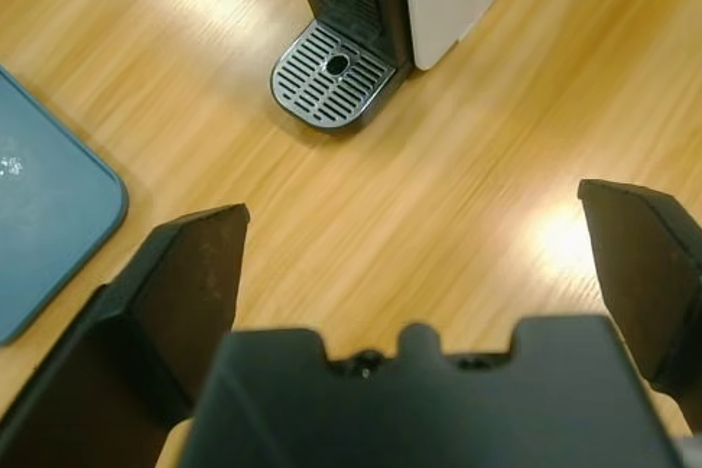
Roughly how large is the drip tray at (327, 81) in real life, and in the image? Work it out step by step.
True size ≈ 7.5 cm
Opposite edges: (304, 120), (353, 42)
Size in pixels = sqrt((353 - 304)^2 + (120 - 42)^2) = 92 px
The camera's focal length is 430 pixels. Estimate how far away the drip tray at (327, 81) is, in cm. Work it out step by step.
Distance from the camera = focal length * true size / size in pixels = 430 * 7.5 / 92 = 35.1 cm
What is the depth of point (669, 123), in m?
0.33
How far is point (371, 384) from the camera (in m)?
0.05
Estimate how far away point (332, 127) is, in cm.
32.2
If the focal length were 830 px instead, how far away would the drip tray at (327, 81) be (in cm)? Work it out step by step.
Distance from the camera = focal length * true size / size in pixels = 830 * 7.5 / 92 = 67.7 cm
